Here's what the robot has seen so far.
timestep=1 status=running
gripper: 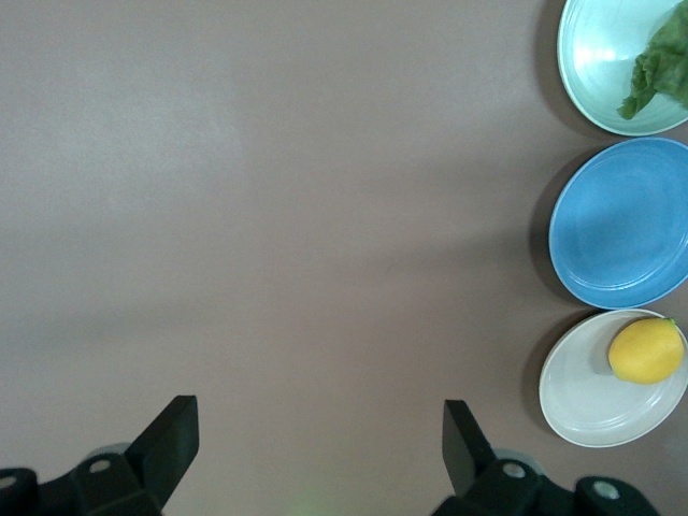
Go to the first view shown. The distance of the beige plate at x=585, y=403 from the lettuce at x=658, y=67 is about 40 cm.
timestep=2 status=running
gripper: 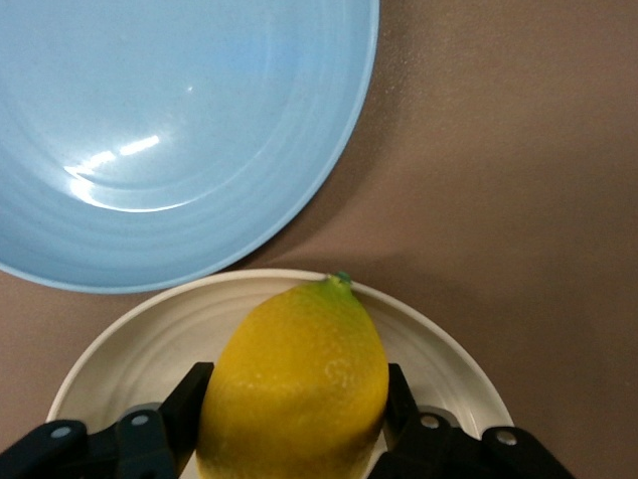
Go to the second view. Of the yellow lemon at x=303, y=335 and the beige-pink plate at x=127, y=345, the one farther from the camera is the beige-pink plate.
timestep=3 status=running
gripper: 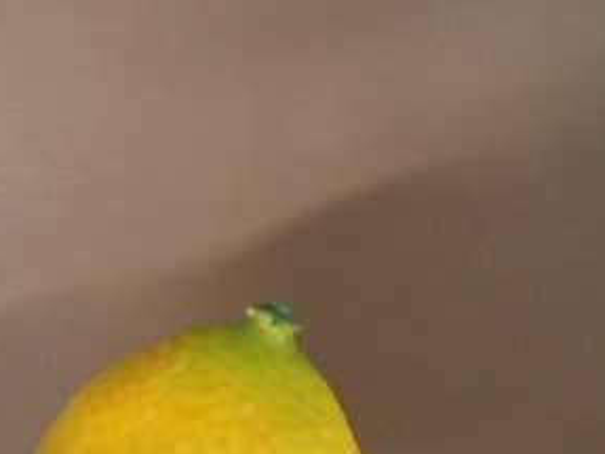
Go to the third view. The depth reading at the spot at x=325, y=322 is 25 cm.
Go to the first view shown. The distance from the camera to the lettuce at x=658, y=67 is 43 cm.
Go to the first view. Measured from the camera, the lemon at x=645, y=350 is 48 cm away.
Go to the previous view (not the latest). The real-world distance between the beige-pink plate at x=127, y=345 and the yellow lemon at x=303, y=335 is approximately 8 cm.
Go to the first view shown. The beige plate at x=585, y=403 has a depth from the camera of 54 cm.
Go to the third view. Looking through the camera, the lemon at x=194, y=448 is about 11 cm away.
